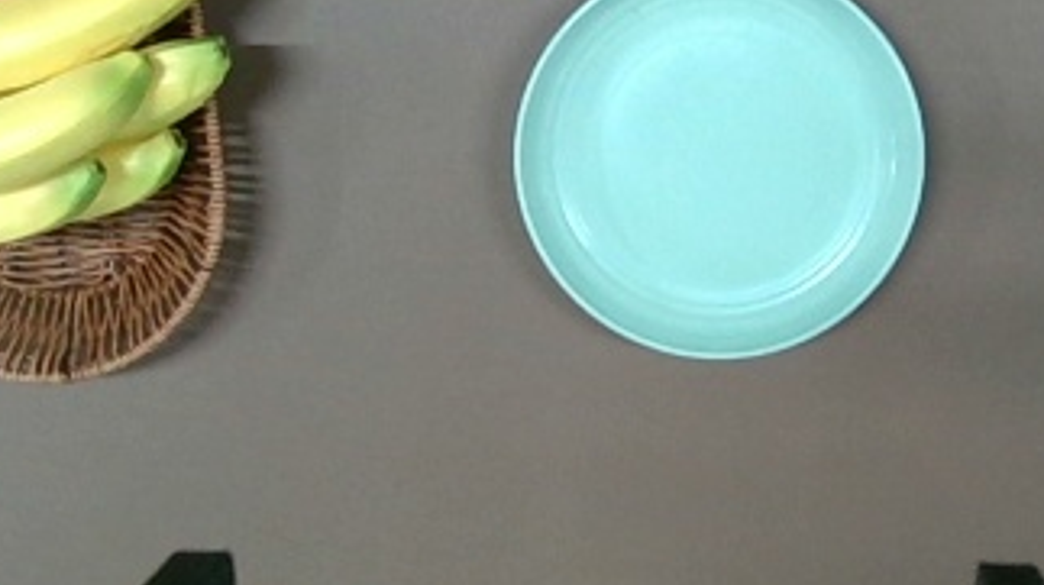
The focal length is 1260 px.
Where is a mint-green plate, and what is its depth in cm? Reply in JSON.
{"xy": [722, 140], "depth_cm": 62.7}
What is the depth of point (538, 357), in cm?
65.3
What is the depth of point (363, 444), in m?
0.664
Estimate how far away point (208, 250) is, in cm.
61.6
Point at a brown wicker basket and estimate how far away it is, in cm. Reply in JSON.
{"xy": [75, 302], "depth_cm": 64.6}
